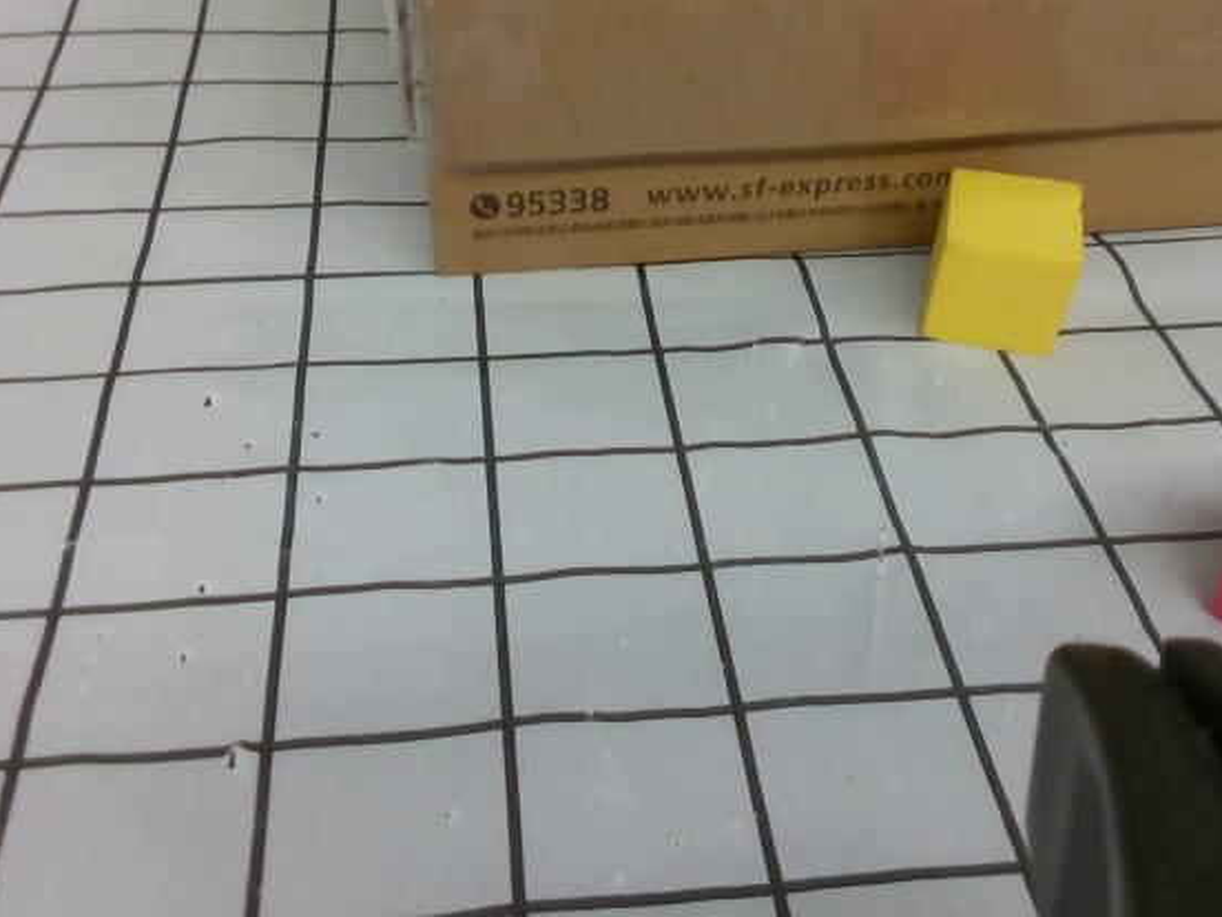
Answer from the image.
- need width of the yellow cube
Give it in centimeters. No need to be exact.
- 4 cm
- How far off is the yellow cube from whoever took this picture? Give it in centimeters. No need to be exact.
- 35 cm
